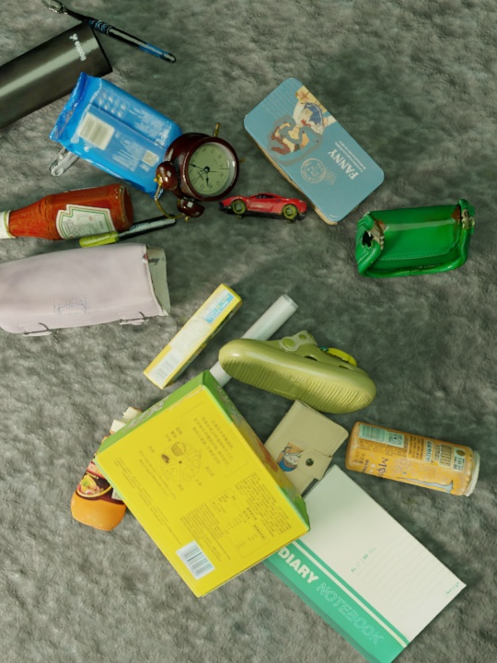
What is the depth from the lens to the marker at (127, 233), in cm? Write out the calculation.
Edge pixels: (79, 245), (176, 218)
True size parallel to the image plane ~ 12.6 cm
Apparent size = sqrt((176 - 79)**2 + (245 - 218)**2) = 101 px
Focal length ~ 840 px
Distance from the camera = focal length * true size / apparent size = 840 * 12.6 / 101 = 104.8 cm
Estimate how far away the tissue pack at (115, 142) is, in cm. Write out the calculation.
Edge pixels: (58, 116), (161, 162)
True size parallel to the image plane ~ 13.6 cm
Apparent size = sqrt((161 - 58)**2 + (162 - 116)**2) = 113 px
Distance from the camera = focal length * true size / apparent size = 840 * 13.6 / 113 = 101.1 cm
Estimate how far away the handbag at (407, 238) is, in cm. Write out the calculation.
Edge pixels: (354, 247), (472, 232)
True size parallel to the image plane ~ 13.6 cm
Apparent size = sqrt((472 - 354)**2 + (247 - 232)**2) = 119 px
Distance from the camera = focal length * true size / apparent size = 840 * 13.6 / 119 = 96.0 cm
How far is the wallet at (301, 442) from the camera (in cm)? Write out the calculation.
Edge pixels: (345, 429), (298, 493)
True size parallel to the image plane ~ 9.5 cm
Apparent size = sqrt((345 - 298)**2 + (493 - 429)**2) = 79 px
Distance from the camera = focal length * true size / apparent size = 840 * 9.5 / 79 = 101.0 cm
